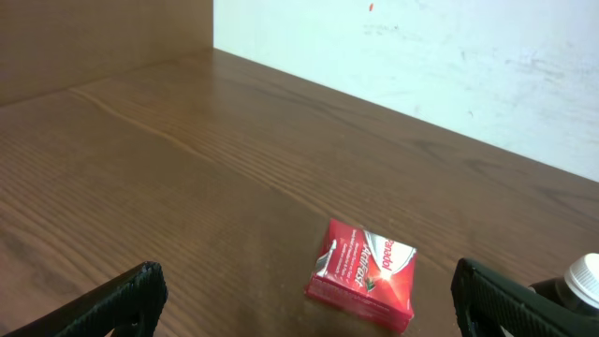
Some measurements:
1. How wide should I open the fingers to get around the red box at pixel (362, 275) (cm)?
About 7.9 cm across.
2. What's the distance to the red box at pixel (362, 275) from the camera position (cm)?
About 24.8 cm.
